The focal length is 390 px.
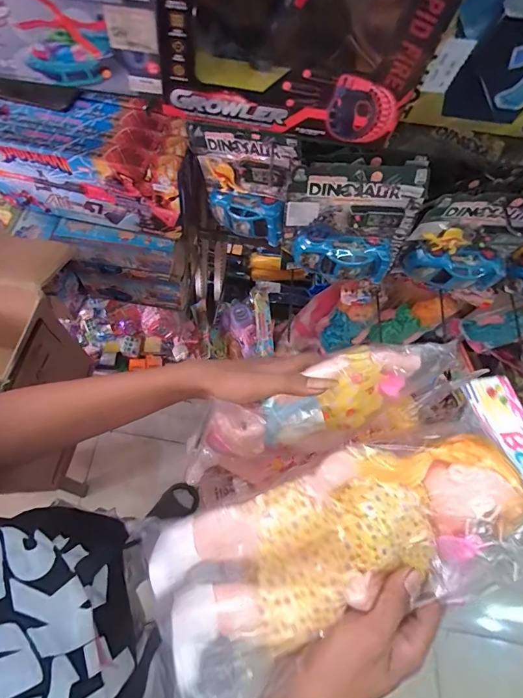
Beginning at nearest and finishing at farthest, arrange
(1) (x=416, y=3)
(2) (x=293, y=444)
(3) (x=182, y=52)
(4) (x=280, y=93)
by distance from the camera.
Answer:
(1) (x=416, y=3) < (3) (x=182, y=52) < (4) (x=280, y=93) < (2) (x=293, y=444)

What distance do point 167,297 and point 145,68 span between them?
0.673 metres

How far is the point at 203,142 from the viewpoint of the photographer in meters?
0.590

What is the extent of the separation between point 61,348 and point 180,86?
0.482 meters

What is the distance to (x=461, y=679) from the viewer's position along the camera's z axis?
4.654ft

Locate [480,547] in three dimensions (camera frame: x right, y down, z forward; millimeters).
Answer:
(174, 154, 374)

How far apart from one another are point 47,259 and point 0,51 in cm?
30.0

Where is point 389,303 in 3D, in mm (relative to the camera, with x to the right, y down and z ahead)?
(324, -133, 1044)

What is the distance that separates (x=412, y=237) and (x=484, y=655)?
1388 millimetres

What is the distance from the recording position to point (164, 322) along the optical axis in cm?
130.0

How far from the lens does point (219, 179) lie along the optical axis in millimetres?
621

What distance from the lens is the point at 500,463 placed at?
1.285 feet

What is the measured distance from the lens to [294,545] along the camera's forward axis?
33.7 cm

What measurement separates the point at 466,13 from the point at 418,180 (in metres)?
0.238

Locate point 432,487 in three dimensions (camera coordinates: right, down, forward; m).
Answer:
(0.146, 0.114, 0.389)

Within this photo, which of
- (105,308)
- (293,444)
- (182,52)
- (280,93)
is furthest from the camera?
(105,308)

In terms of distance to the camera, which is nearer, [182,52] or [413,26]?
[413,26]

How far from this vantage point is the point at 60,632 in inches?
13.52

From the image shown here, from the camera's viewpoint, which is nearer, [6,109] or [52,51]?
[52,51]

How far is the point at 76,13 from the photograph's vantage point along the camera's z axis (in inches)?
12.03

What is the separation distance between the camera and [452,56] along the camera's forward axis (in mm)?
361

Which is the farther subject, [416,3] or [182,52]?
[182,52]

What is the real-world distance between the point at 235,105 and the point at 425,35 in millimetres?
181
